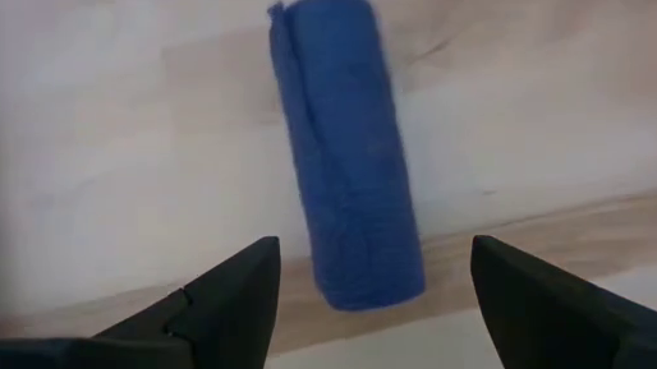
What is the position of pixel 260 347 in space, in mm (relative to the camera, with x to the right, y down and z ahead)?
(-14, 35, 88)

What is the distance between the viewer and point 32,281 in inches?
6.99

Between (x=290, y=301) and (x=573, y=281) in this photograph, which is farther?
(x=290, y=301)

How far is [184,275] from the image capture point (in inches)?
6.80

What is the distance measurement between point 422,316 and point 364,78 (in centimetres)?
9.5

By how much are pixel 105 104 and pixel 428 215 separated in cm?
14.8

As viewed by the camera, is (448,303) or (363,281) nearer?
(363,281)

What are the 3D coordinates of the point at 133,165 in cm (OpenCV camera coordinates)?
(-8.3, -0.8, 18.0)

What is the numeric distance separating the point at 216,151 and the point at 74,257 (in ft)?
0.244

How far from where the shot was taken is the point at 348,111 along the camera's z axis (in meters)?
0.140

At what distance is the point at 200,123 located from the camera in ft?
0.590

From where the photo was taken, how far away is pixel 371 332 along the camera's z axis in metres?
0.165

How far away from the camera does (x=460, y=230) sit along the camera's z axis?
166 mm

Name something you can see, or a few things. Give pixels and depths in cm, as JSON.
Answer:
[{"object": "small blue cylinder", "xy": [348, 146], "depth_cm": 13.9}]

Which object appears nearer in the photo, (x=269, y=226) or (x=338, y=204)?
(x=338, y=204)

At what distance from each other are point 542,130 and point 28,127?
0.222 m

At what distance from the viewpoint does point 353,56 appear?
0.463 feet

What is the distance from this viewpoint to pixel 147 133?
181 millimetres
